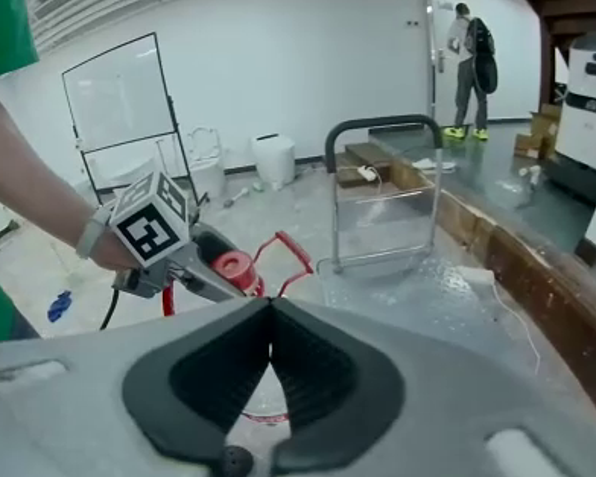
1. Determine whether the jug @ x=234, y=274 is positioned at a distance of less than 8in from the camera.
No.
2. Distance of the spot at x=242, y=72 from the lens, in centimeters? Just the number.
225.2
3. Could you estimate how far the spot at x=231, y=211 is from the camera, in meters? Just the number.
2.111
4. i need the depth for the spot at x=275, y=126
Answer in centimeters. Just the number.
269.1
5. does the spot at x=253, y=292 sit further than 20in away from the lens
No.
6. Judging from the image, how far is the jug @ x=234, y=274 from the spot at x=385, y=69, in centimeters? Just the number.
327.5
